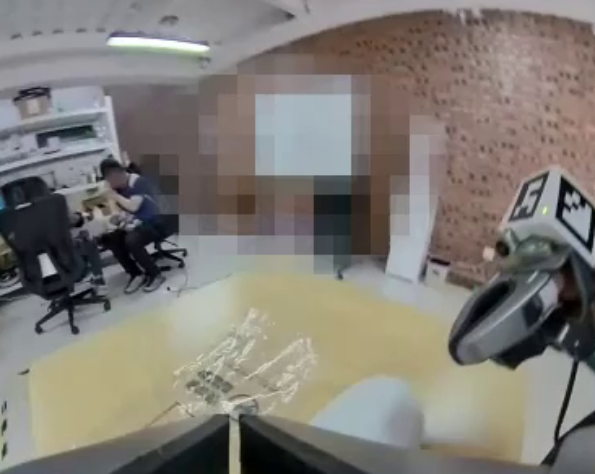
Judging from the image, how far is the spot at pixel (x=210, y=83) from the slipper @ (x=368, y=413) in feet?
=> About 14.7 ft.
Tell me the distance from the viewpoint to the bag @ (x=246, y=357). Measure in feet.
=> About 1.0 ft.
If you measured straight from the bag @ (x=246, y=357) to the spot at pixel (x=290, y=120) with a ruler, what would you get in feet?
=> About 8.6 ft.
What's the distance from my viewpoint to the spot at pixel (x=410, y=289) in feet?
=> About 7.3 ft.
Nearer to camera: the spot at pixel (x=290, y=120), or the slipper @ (x=368, y=413)?
=> The slipper @ (x=368, y=413).
How far away does the spot at pixel (x=64, y=189) sit from the point where this was shot in feet?
=> About 6.2 ft.
